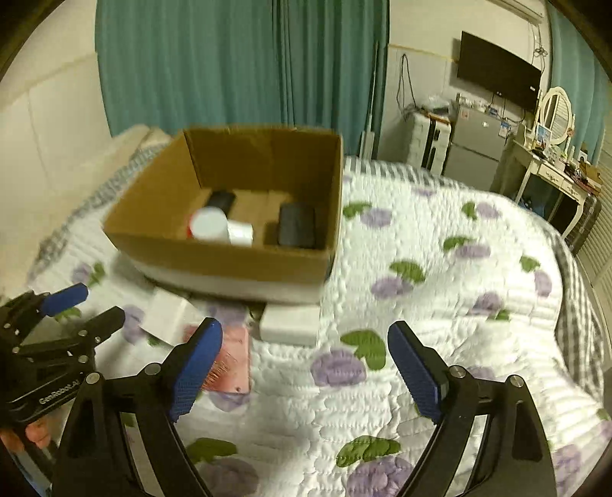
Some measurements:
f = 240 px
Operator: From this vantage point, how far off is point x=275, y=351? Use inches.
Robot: 8.3in
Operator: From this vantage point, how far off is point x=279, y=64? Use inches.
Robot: 60.9in
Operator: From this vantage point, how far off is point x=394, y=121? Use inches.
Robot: 63.3in
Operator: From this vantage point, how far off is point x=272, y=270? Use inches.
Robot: 6.9in
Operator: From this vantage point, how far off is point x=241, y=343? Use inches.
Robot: 8.3in
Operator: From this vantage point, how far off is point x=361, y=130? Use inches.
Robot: 71.8in
